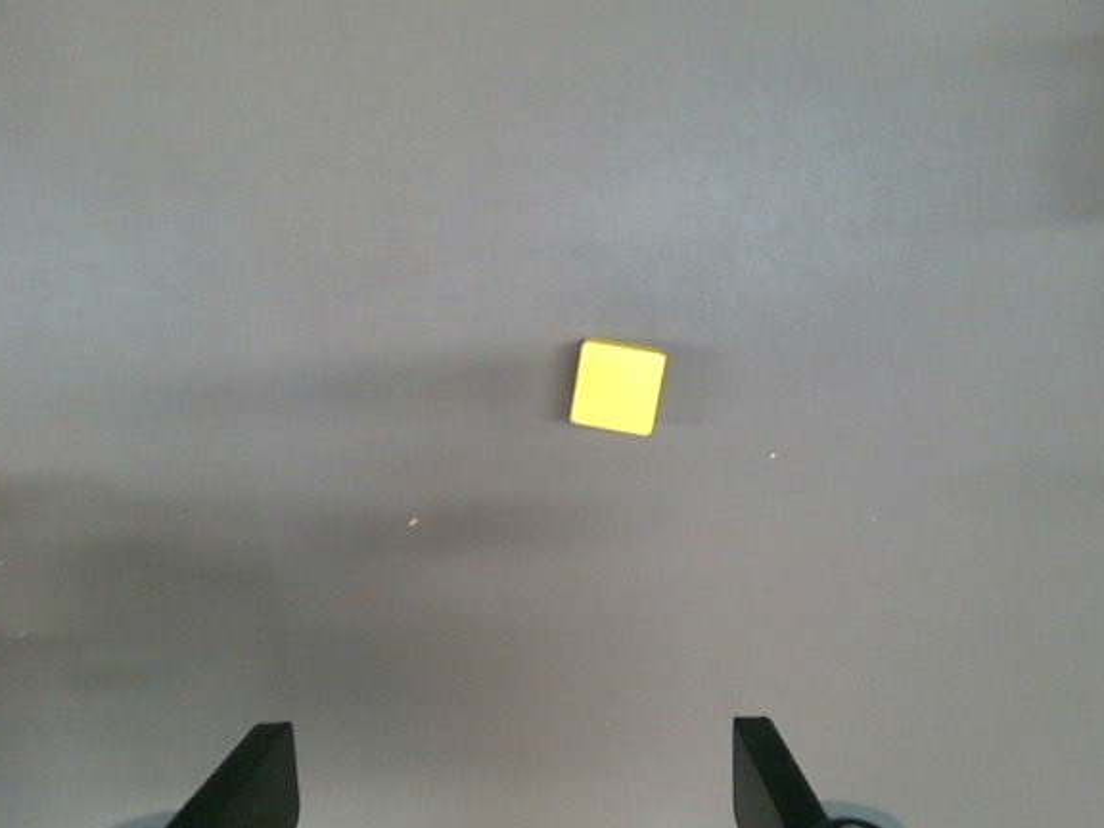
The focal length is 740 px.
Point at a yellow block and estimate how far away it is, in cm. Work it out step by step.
Location: (618, 384)
Endpoints: (574, 380), (661, 394)
Size in the image = √((661 − 574)² + (394 − 380)²) = 88 px
Actual size ≈ 5.3 cm
Distance from the camera = focal length × actual size ÷ size in the image = 740 × 5.3 ÷ 88 = 44.6 cm
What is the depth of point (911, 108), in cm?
43.7
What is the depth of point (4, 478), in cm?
52.1
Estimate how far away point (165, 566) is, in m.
0.531
